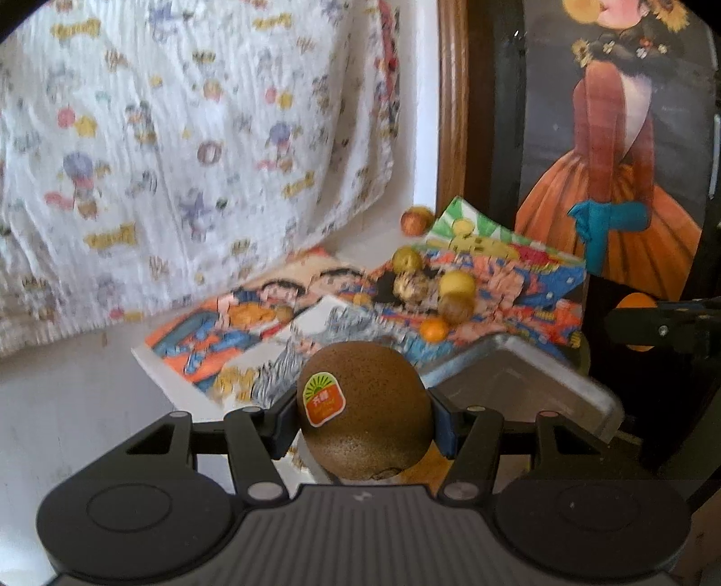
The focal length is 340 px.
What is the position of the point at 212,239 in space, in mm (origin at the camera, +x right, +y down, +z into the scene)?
(-215, -105, 436)

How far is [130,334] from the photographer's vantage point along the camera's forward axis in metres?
0.394

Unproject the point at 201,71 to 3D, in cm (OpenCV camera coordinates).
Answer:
(-21.6, -32.1, 31.8)

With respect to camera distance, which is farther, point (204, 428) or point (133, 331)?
point (133, 331)

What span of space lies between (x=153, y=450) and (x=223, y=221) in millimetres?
427

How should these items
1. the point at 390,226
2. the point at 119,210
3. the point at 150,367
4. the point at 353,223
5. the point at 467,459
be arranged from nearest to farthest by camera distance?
the point at 467,459
the point at 119,210
the point at 150,367
the point at 353,223
the point at 390,226

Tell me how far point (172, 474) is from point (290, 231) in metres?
0.521

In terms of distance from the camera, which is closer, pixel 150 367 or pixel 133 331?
pixel 150 367

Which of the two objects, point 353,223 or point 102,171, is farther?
point 353,223

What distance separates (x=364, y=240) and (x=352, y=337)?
37.0 centimetres

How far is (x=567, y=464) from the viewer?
6.3 cm

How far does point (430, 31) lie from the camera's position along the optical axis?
2.004ft

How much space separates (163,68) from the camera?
0.916ft

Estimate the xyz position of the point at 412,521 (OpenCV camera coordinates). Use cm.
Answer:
(0.9, 3.8, 5.2)

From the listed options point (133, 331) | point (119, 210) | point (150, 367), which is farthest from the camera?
point (133, 331)

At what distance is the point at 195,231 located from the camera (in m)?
0.412

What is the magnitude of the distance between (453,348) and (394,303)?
13.1 cm

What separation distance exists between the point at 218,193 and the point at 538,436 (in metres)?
0.465

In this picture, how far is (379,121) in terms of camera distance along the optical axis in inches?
24.57

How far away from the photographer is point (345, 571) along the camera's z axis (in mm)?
40

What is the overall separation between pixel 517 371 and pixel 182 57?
1.918 ft

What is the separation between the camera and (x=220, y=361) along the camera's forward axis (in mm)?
379

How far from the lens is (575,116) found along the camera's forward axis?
66.7 cm
